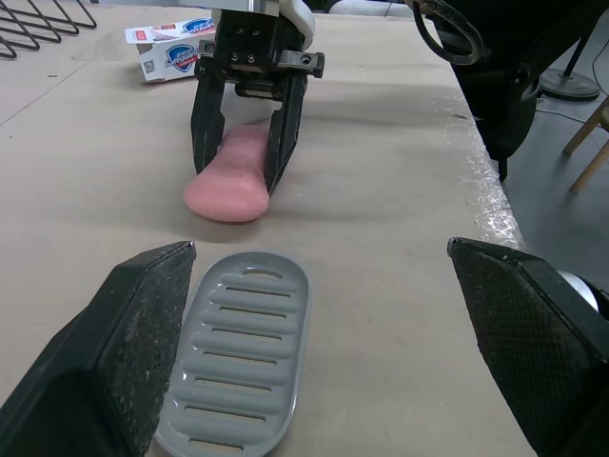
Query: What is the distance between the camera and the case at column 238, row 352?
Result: 159 millimetres.
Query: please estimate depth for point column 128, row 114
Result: 310 millimetres.
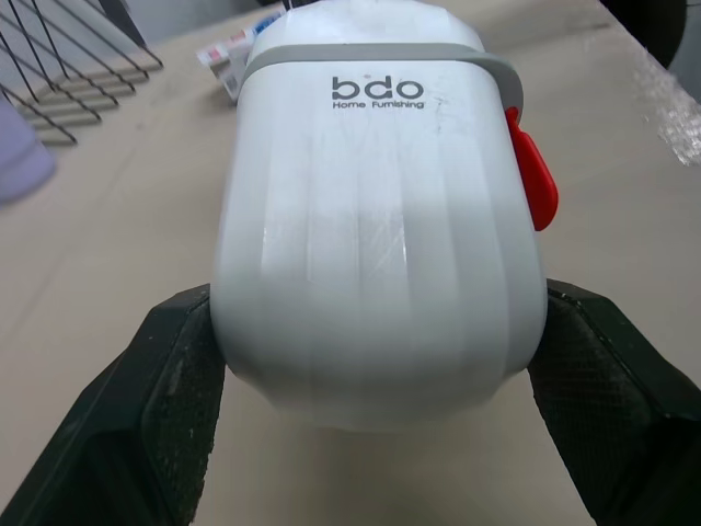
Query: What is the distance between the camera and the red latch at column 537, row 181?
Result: 102 millimetres.
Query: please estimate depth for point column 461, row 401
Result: 75 millimetres.
